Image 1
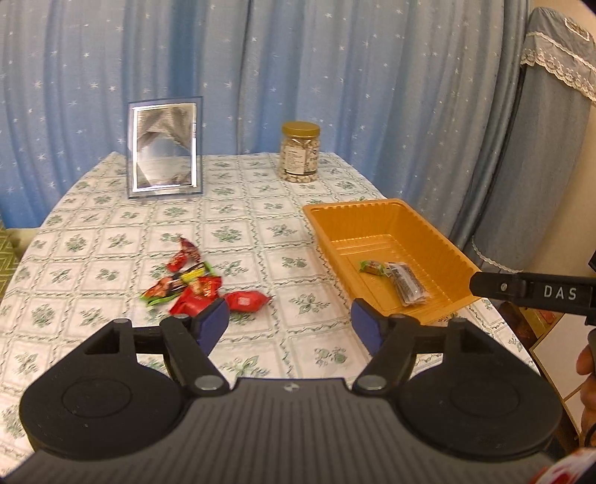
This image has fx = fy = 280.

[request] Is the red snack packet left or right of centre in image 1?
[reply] left
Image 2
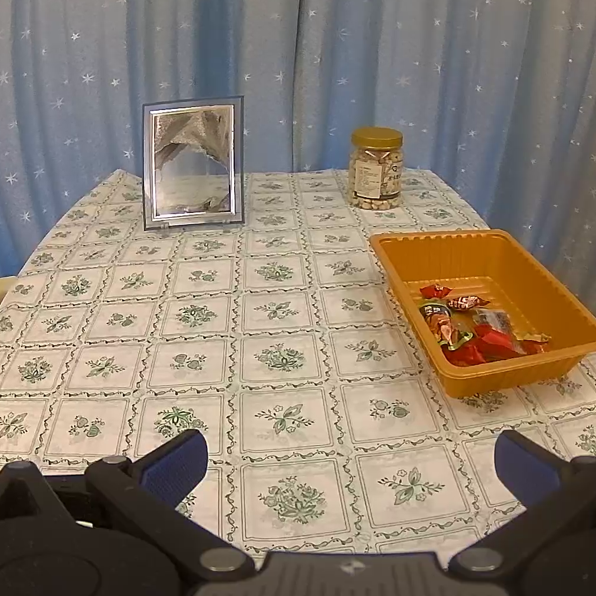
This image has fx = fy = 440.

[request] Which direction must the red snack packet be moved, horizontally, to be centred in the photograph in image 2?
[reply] left
